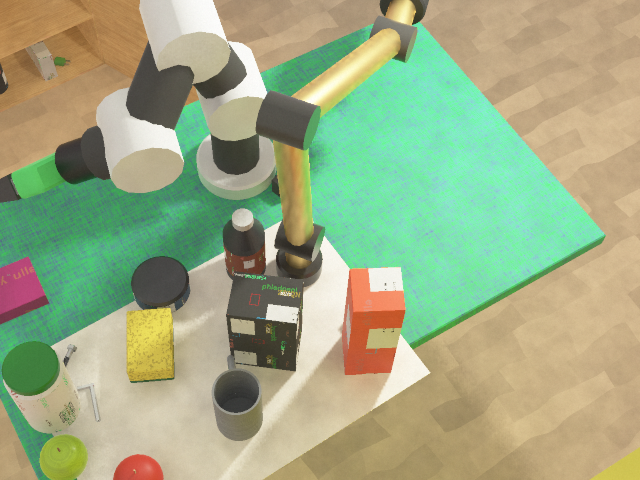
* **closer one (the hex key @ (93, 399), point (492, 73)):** The hex key @ (93, 399).
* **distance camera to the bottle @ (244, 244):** 1.38 m.
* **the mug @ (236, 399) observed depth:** 1.37 m.
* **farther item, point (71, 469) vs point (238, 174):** Point (238, 174).
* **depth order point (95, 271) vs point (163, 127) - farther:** Point (95, 271).
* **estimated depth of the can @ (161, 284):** 1.42 m.
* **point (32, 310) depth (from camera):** 1.43 m.
